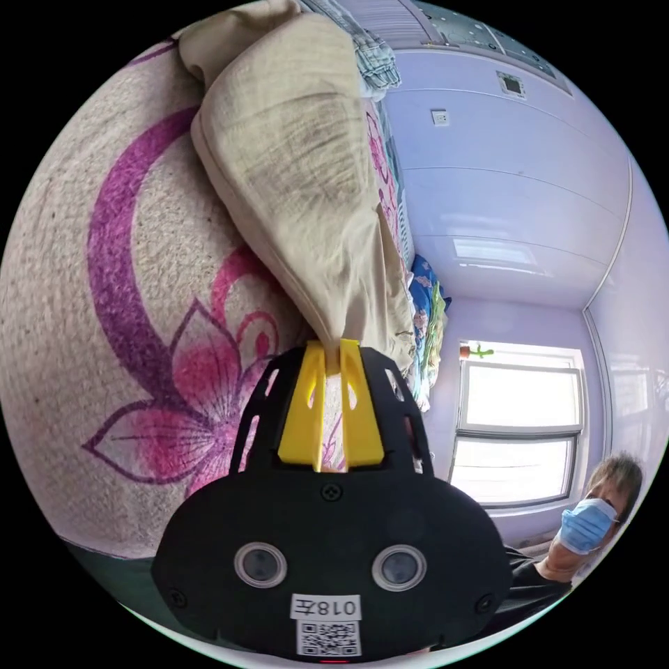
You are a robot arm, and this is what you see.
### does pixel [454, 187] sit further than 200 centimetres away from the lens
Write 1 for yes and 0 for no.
0

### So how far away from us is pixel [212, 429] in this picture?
Approximately 10.3 centimetres.

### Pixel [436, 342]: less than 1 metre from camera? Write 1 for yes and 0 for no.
0

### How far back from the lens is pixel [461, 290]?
Looks like 202.2 centimetres.

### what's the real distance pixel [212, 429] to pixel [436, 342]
Roughly 171.6 centimetres in a straight line.

